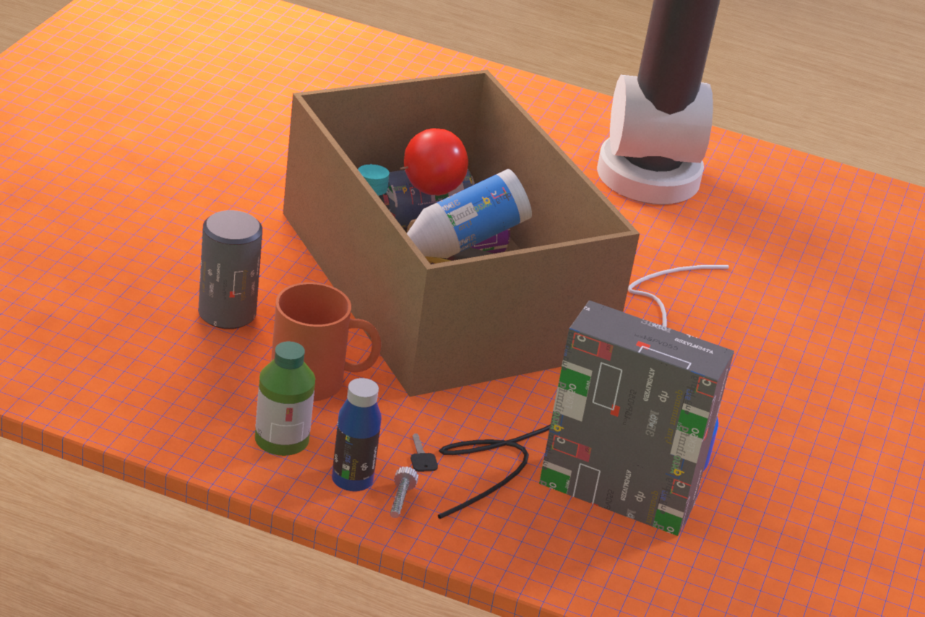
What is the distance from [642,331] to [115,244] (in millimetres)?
700

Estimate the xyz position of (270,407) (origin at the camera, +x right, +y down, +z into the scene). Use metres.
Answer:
(-0.196, 0.101, 1.935)

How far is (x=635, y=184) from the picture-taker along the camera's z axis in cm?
245.4

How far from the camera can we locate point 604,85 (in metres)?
4.687

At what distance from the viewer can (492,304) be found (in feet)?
6.724

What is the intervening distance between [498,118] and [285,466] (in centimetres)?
59.2

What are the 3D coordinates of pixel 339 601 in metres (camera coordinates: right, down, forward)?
(-0.202, 0.481, 3.110)

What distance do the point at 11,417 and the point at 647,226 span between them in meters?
0.869

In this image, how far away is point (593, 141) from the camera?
258.4 cm

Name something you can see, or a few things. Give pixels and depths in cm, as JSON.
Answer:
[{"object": "key", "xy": [423, 457], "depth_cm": 198.9}, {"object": "box", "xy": [634, 416], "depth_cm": 188.8}]

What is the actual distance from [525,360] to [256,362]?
30.0cm

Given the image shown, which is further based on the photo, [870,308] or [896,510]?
[870,308]

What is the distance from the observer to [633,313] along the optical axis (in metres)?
2.261

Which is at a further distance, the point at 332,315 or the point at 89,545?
the point at 89,545

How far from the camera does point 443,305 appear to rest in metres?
2.018

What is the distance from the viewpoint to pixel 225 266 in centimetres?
208.1

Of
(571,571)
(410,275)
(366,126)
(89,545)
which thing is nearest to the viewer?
(571,571)

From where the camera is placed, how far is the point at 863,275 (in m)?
2.392
